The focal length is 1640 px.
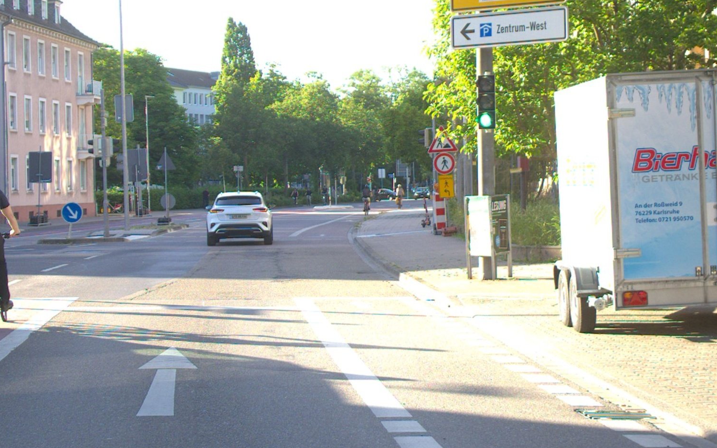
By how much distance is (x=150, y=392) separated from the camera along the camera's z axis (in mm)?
12742

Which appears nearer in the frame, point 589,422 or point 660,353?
point 589,422

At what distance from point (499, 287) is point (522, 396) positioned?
1137 cm

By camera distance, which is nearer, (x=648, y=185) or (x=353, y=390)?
(x=353, y=390)

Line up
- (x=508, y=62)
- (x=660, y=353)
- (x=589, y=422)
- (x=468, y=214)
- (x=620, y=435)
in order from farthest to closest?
(x=468, y=214), (x=508, y=62), (x=660, y=353), (x=589, y=422), (x=620, y=435)

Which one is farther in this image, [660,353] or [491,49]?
[491,49]

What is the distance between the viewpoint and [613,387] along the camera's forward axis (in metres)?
13.2

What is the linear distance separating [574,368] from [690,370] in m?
1.07

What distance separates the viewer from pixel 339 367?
47.7ft

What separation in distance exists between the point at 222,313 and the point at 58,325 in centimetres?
267

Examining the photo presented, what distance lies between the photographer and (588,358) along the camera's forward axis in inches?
598

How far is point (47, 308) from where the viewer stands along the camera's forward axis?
70.4ft

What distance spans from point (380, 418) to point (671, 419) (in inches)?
80.0

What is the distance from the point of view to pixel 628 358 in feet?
49.4

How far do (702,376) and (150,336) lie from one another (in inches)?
258

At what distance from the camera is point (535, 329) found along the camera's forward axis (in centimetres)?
1799

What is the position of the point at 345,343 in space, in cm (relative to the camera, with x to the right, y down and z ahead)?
(-14, 122, 1691)

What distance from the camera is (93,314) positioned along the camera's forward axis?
20686 millimetres

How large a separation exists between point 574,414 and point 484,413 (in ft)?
2.09

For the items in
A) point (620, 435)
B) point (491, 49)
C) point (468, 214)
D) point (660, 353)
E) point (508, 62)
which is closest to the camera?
point (620, 435)

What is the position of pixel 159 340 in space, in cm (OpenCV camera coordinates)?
(-207, 121, 1701)

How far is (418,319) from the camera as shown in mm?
19982

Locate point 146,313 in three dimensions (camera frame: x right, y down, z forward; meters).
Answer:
(-2.68, 1.13, 20.66)
